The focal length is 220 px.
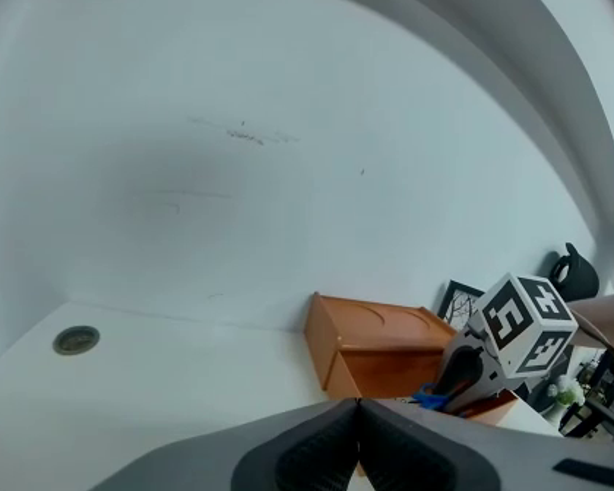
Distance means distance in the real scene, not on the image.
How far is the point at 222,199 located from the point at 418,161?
329 millimetres

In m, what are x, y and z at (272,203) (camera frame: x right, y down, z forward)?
(-0.051, -0.062, 0.341)

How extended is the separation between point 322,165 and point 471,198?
328 mm

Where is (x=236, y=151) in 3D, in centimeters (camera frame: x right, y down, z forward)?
(-10.2, -13.4, 31.8)

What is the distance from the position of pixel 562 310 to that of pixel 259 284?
396 millimetres

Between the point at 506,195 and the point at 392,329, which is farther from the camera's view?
the point at 506,195

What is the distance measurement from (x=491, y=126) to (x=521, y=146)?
0.134m

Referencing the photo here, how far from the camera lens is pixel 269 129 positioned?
320 mm

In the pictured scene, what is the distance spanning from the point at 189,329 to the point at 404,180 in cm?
43.6

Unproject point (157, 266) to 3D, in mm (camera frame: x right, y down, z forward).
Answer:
(-231, 23, 323)

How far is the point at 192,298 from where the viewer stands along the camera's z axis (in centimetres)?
34.2

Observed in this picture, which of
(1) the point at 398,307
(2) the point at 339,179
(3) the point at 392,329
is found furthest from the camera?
(1) the point at 398,307

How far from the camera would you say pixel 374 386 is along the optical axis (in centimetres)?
26.6

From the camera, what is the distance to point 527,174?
0.420 m

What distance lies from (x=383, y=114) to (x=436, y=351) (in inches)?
15.84

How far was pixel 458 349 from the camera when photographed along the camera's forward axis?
226mm

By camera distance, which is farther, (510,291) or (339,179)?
(339,179)

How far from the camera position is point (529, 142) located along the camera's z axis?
40.4cm

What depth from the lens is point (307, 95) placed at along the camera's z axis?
318 mm

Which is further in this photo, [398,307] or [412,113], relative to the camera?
[398,307]

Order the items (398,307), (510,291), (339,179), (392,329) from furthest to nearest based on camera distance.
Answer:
1. (398,307)
2. (339,179)
3. (392,329)
4. (510,291)

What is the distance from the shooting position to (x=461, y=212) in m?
0.401

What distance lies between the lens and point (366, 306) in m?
0.379
